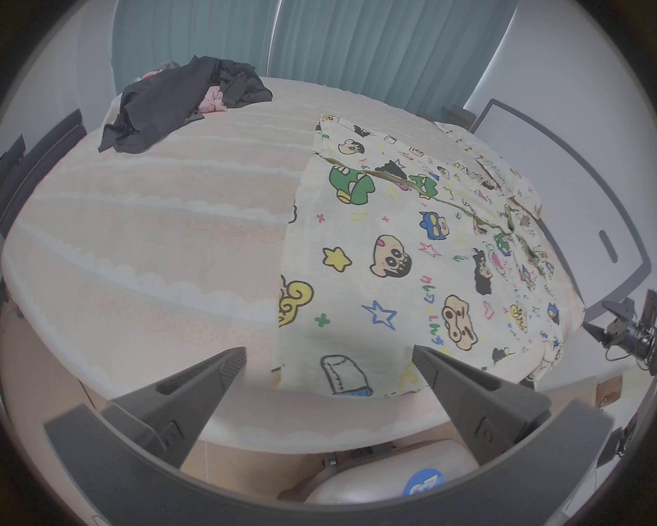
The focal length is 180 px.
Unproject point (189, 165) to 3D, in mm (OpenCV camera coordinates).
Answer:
(-164, -116, 161)

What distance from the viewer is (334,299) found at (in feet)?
0.373

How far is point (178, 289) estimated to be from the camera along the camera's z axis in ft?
0.305

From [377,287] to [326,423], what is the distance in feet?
0.313

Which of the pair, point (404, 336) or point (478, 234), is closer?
point (404, 336)

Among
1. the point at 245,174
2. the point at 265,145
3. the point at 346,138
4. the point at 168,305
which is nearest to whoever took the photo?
the point at 168,305

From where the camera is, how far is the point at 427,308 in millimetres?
126

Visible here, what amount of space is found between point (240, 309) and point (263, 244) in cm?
5.0

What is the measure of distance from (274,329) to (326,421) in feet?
0.205

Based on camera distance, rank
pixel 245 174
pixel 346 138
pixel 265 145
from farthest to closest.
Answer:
pixel 346 138, pixel 265 145, pixel 245 174

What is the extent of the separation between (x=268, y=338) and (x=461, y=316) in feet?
0.513

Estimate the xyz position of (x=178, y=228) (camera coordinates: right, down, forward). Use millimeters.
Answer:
(-119, -28, 115)

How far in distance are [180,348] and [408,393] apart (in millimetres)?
144

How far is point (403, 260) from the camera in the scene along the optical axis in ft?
0.484

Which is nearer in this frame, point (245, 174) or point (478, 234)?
point (245, 174)

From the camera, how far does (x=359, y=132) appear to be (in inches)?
11.08

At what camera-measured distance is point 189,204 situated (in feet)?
0.427

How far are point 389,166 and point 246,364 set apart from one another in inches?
10.83

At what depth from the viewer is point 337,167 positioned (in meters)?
0.152

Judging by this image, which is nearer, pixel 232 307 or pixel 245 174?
pixel 232 307

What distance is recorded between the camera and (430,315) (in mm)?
124

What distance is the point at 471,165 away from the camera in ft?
1.695

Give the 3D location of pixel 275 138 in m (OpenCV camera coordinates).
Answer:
(-0.079, -0.189, 0.231)
